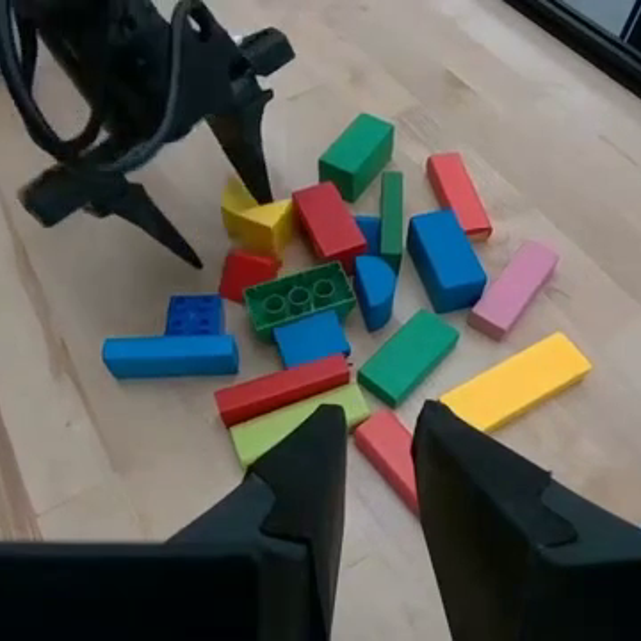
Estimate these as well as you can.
(1) Vertically in the image, from the small red plastic block at column 330, row 223 to the green block at column 412, row 353: up or down?
Solution: down
(2) Is a gripper opening of 0.6 inches wide enough to fit around the green block at column 412, row 353?
Solution: no
(3) Is the small red plastic block at column 330, row 223 narrow enough to fit between gripper fingers that open to 2 inches?
Solution: yes
